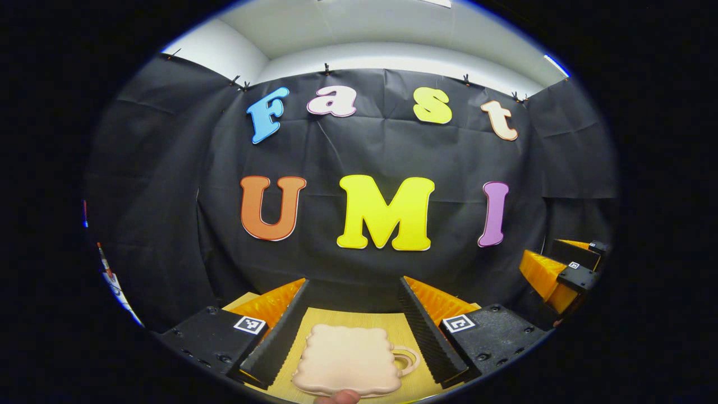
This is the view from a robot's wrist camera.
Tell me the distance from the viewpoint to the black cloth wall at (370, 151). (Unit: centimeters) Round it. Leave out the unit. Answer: 64
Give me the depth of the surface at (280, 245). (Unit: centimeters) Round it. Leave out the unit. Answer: 65
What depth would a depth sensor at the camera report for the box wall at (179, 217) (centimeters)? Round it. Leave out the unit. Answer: can't see any box wall
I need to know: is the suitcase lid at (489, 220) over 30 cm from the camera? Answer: no suitcase lid in view
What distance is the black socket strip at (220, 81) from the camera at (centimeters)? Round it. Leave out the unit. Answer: not found
